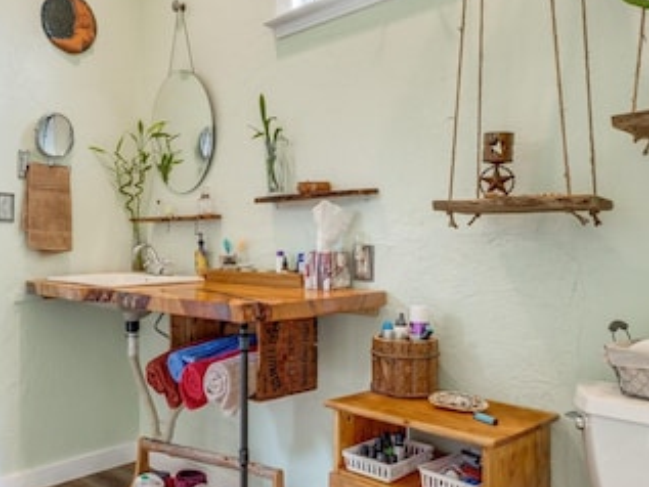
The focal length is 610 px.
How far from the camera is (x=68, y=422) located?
260 centimetres

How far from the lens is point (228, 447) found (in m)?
2.50

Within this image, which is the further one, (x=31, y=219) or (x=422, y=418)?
(x=31, y=219)

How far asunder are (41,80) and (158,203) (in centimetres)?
76

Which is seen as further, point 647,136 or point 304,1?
point 304,1

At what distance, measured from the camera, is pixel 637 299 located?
1.62m

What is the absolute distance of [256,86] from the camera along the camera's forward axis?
241 centimetres

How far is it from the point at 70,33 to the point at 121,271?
1.12 meters

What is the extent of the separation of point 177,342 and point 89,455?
2.85 ft

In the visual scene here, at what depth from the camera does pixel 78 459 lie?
262cm

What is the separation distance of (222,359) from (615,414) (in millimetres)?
1067

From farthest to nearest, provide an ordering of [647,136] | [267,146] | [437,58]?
[267,146], [437,58], [647,136]

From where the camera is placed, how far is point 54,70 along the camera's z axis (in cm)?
253

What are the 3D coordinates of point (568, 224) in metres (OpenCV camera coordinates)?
(0.61, -0.05, 1.72)

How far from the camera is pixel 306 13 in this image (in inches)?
86.5

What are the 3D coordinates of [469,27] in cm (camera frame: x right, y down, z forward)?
(40, -63, 186)

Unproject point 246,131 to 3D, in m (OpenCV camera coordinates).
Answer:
(-0.33, -0.45, 2.44)

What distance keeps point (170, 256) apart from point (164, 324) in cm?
31

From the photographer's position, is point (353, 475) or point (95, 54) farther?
point (95, 54)

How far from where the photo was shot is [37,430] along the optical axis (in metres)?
2.47

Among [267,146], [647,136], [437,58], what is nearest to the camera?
[647,136]

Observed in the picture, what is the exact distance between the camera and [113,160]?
278cm

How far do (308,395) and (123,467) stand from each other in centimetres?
118
